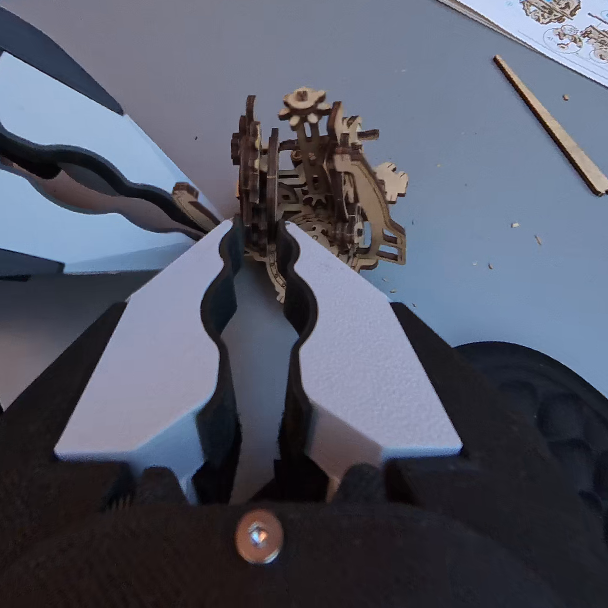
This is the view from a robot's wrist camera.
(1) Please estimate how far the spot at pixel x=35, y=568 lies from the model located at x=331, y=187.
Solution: 4.9 inches.
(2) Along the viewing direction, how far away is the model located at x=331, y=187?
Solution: 5.5 inches.
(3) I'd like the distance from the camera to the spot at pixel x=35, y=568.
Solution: 1.9 inches.
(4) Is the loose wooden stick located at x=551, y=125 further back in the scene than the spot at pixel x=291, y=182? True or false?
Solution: True.
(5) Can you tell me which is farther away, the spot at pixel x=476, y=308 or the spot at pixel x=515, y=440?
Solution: The spot at pixel x=476, y=308.
